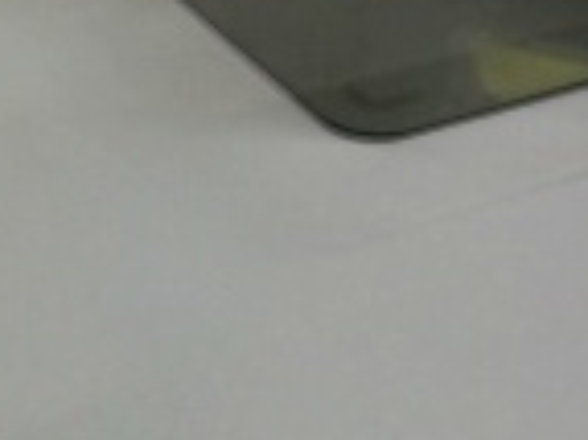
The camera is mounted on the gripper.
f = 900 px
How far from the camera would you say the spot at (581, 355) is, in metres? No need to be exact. 0.23 metres
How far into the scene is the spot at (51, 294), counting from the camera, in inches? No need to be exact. 9 inches
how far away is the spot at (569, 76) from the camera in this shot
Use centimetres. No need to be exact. 33 centimetres
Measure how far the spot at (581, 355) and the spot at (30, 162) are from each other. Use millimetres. 173 millimetres
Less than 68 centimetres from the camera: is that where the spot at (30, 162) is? Yes
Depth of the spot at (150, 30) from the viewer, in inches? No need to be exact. 14 inches
